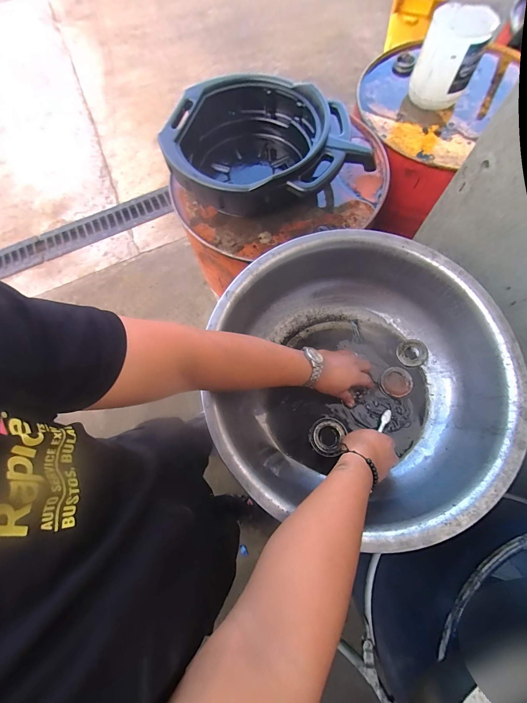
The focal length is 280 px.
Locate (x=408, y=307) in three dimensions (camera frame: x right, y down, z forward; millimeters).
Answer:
(296, -89, 578)

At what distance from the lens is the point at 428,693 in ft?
1.119

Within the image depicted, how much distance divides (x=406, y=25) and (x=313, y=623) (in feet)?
9.122

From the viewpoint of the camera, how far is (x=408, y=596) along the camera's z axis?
55.7 centimetres

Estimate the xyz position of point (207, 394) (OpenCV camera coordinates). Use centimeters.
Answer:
(-8.9, 6.8, 44.7)

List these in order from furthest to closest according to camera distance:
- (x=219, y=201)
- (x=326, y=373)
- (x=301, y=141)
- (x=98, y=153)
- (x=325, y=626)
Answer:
(x=98, y=153), (x=301, y=141), (x=219, y=201), (x=326, y=373), (x=325, y=626)

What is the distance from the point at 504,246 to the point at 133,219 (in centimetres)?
195.4

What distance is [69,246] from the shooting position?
189.0cm

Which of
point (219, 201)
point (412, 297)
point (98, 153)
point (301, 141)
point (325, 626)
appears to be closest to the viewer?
point (325, 626)

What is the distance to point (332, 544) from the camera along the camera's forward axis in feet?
0.930

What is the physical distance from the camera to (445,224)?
67.4 cm

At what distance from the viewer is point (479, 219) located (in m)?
0.598

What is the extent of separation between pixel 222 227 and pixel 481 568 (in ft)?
2.734

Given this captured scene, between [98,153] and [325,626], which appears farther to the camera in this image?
[98,153]

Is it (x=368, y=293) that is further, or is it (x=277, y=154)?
(x=277, y=154)

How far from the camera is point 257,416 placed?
561 mm

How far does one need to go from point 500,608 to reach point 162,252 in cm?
195.1

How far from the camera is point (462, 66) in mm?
696

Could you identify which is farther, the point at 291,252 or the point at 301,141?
the point at 301,141

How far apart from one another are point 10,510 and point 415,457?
561 mm

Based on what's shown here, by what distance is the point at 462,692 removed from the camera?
294 mm

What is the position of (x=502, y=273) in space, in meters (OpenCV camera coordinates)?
(0.509, -0.165, 0.604)

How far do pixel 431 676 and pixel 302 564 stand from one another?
28.3 cm
